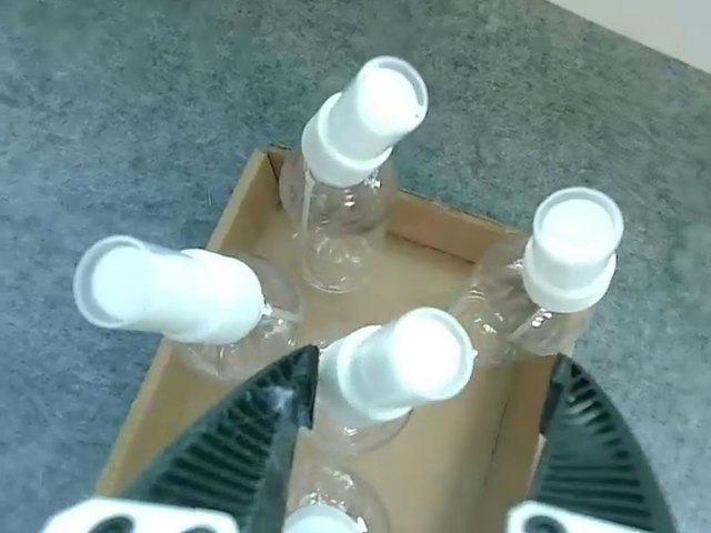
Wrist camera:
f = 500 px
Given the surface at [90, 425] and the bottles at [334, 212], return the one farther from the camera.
Between the surface at [90, 425] and the bottles at [334, 212], the greater distance from the camera belongs to the surface at [90, 425].

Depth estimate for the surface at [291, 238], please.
The photo places the surface at [291, 238] at a depth of 24.7 cm.

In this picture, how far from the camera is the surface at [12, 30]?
The camera depth at the surface at [12, 30] is 26.8 cm.

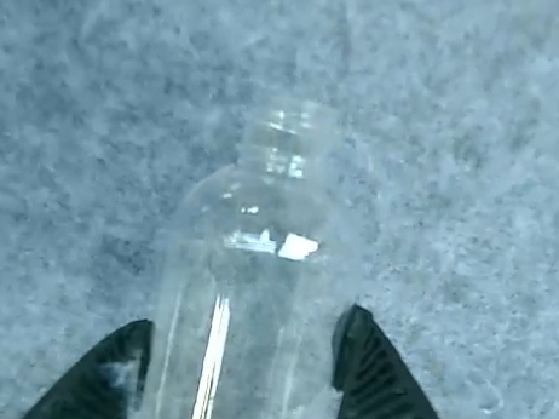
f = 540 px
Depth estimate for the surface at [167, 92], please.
The photo places the surface at [167, 92] at a depth of 12.0 cm.

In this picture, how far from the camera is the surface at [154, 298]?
The camera depth at the surface at [154, 298] is 12.9 cm.

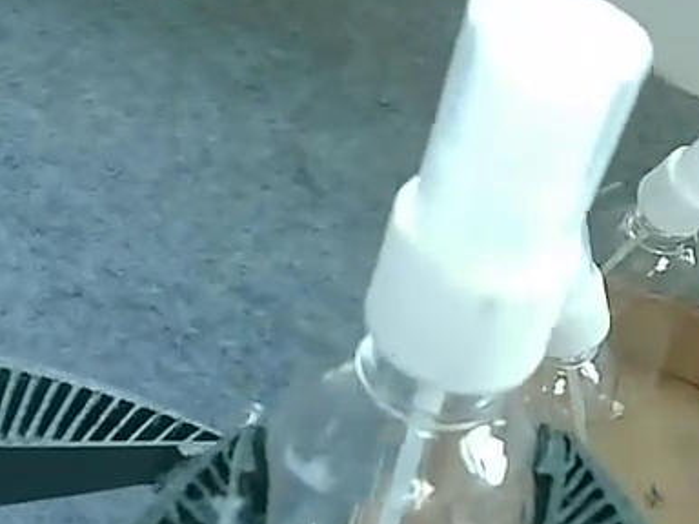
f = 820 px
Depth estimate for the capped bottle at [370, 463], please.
The photo places the capped bottle at [370, 463] at a depth of 10.7 cm.

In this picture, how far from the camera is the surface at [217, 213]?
The camera depth at the surface at [217, 213] is 38.6 cm.

